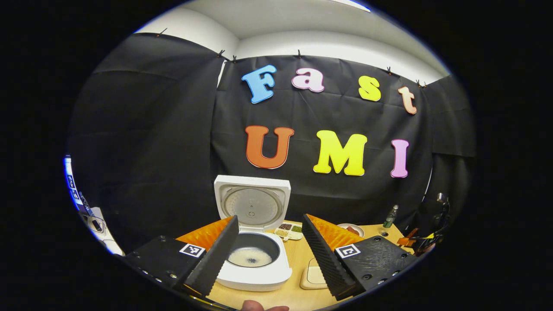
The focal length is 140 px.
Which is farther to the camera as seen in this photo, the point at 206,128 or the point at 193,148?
the point at 206,128

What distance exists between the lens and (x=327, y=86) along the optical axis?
0.75 meters

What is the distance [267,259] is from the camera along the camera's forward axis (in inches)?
14.07

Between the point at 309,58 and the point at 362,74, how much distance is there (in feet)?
1.33

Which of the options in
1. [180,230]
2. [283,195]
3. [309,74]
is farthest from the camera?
[309,74]

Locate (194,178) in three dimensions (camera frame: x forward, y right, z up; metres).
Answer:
(0.758, -0.514, -0.150)

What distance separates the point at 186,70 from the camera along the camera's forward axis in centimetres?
56.6

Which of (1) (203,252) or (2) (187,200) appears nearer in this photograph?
(1) (203,252)

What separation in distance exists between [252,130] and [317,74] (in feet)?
2.10

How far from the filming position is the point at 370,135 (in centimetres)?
71.6

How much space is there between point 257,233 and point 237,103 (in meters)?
0.90

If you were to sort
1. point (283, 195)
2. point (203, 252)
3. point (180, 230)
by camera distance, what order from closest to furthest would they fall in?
point (203, 252) → point (283, 195) → point (180, 230)

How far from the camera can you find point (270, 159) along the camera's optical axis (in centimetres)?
86.3

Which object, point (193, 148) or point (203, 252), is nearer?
point (203, 252)

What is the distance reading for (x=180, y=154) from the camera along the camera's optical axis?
0.67 meters

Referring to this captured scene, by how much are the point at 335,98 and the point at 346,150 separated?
38.5cm

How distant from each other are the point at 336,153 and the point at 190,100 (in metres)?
0.99

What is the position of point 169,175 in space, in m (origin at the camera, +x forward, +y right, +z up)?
(0.605, -0.596, -0.114)

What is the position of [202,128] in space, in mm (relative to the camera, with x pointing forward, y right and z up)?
(795, -476, 214)

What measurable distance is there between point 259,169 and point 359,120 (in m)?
0.75

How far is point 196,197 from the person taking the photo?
76.5 centimetres

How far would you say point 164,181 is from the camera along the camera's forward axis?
0.57 m

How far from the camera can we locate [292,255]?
1.421 feet
